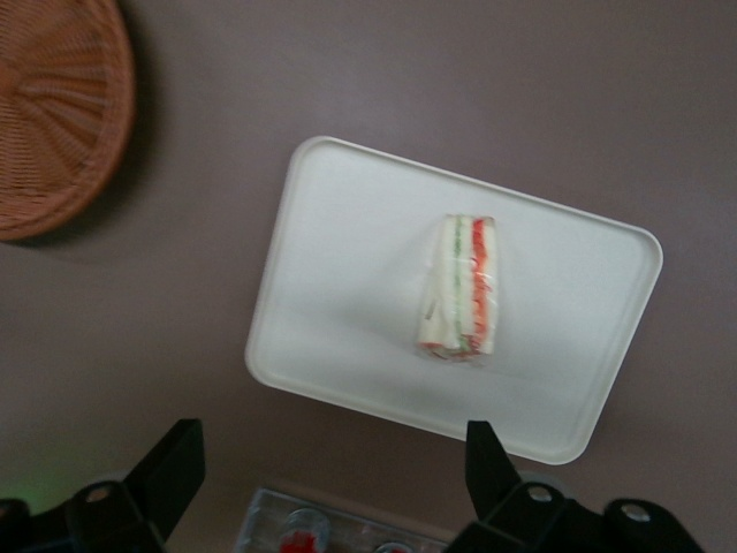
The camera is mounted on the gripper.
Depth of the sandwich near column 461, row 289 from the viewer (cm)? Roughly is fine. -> Its depth is about 43 cm.
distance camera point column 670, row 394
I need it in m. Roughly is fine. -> 0.47 m from the camera.
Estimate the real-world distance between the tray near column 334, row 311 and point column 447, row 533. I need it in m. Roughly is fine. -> Roughly 0.29 m.
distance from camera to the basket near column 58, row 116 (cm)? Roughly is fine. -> 43 cm or so.
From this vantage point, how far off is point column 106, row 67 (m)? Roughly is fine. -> Around 0.38 m.
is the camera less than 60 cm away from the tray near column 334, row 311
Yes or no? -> Yes
